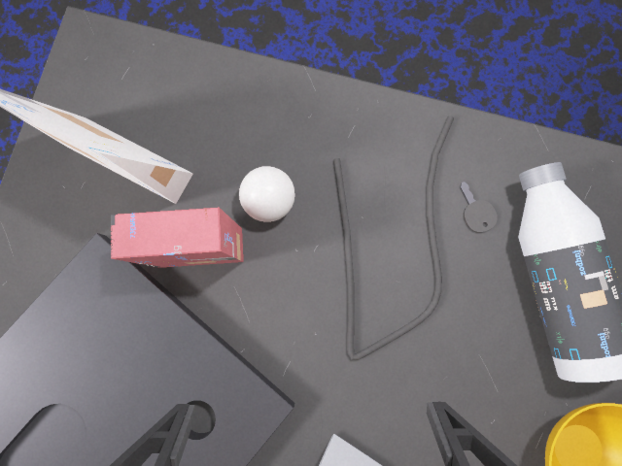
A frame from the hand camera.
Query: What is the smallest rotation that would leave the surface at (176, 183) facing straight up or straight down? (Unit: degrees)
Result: 90
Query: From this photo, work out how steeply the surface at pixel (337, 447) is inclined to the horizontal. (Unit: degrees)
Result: 37
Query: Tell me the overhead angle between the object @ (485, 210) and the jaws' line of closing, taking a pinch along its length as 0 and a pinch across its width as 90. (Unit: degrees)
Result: 66
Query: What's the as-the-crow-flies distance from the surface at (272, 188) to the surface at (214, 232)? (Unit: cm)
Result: 7
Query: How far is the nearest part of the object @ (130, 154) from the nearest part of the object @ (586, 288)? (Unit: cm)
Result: 26
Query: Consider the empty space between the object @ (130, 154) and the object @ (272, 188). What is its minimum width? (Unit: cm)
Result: 5
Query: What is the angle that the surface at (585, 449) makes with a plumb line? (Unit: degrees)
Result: 90
